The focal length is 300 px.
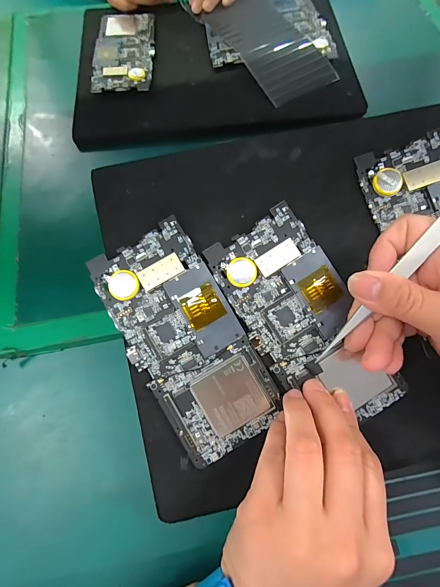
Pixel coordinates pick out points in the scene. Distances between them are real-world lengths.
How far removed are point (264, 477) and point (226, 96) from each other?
38.7 centimetres

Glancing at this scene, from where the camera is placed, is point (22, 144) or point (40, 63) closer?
point (22, 144)

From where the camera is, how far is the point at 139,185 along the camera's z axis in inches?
8.70

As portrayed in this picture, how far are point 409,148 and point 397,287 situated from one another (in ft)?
0.427

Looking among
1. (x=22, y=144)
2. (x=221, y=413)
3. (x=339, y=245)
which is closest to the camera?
(x=221, y=413)

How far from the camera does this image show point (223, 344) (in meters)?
0.203

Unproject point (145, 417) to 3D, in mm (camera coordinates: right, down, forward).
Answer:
(-50, 83, 205)

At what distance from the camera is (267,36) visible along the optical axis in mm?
379

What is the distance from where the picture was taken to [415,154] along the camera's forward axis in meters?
0.224

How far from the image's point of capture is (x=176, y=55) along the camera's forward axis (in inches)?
14.82

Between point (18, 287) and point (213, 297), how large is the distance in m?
0.205

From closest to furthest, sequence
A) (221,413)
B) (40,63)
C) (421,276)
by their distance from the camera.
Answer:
(421,276)
(221,413)
(40,63)

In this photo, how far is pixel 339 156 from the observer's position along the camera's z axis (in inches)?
9.07

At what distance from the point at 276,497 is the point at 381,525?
0.055 m

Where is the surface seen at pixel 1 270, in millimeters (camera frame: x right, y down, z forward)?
(-211, -22, 292)

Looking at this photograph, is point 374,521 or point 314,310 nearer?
point 374,521

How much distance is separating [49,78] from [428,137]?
43.5 centimetres

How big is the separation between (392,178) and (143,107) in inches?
11.12

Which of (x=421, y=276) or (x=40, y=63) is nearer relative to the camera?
(x=421, y=276)

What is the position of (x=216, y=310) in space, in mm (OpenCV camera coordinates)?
(-2, 11, 204)

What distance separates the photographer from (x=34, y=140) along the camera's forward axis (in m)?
0.352

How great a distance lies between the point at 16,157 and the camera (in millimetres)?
340

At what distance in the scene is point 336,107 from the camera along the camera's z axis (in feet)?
1.135
